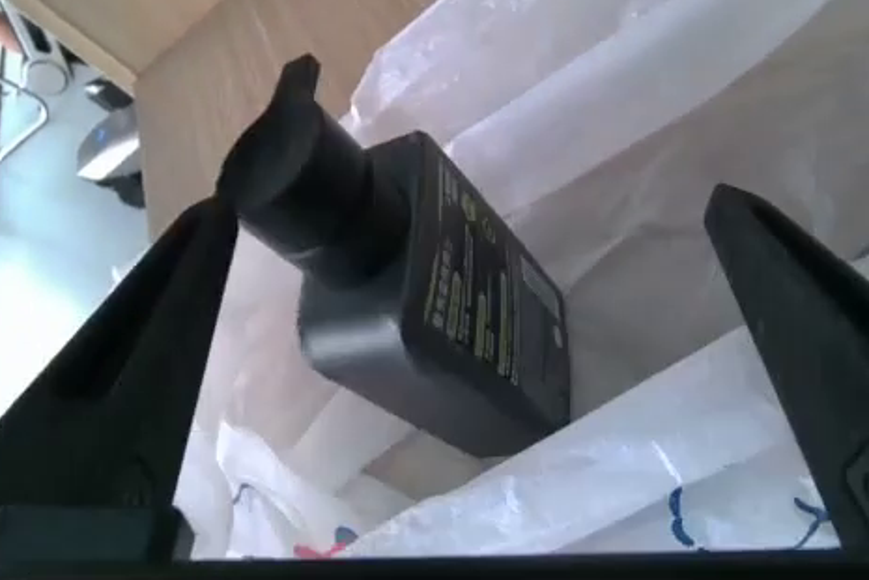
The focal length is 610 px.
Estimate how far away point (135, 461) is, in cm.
7.9
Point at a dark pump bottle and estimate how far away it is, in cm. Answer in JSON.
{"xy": [430, 326], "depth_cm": 12.9}
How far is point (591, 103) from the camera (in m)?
0.202
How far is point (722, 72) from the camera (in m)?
0.191
